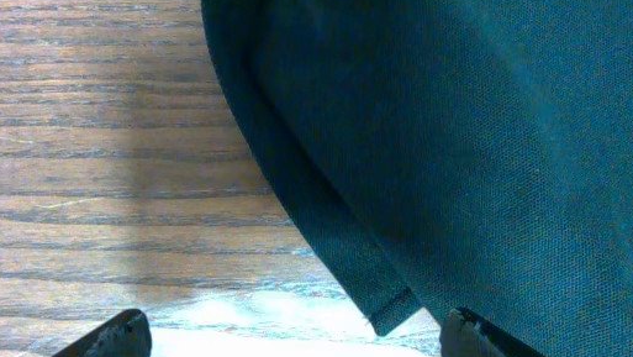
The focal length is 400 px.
Question: Taking depth into account, what's the distance between point (310, 106) and point (358, 218)? Answer in metres.
Answer: about 0.039 metres

Question: Tell me if point (358, 218) is nearer to the camera than 0.28 metres. (Y/N)
Answer: Y

Question: Estimate, in the real 3D scene, the distance from point (405, 68) to point (209, 96). Answer in metres.
Answer: about 0.064 metres

Question: Camera-to-point (190, 200) range? Answer in metres.
Answer: about 0.131 metres

Question: I'd like to know the distance between point (190, 200) and point (252, 178). Answer in metres.
Answer: about 0.022 metres

